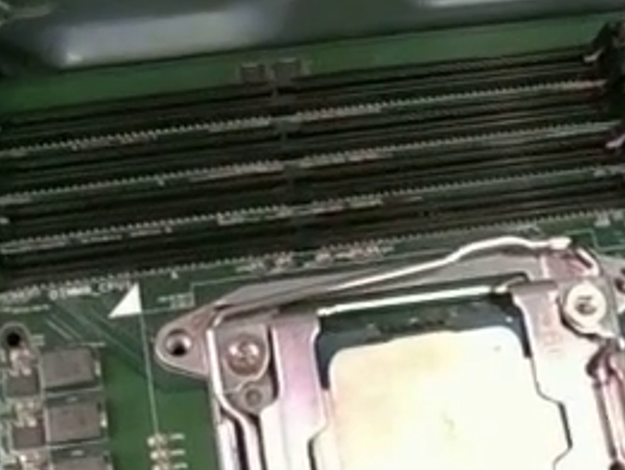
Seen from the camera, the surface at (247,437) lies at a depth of 0.179 meters.
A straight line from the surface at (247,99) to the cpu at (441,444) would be 0.081 meters long.
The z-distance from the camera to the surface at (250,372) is 0.182 meters.
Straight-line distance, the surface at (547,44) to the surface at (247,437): 0.110 meters.
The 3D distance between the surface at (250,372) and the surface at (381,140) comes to 0.058 meters.
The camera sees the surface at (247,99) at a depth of 0.202 meters.
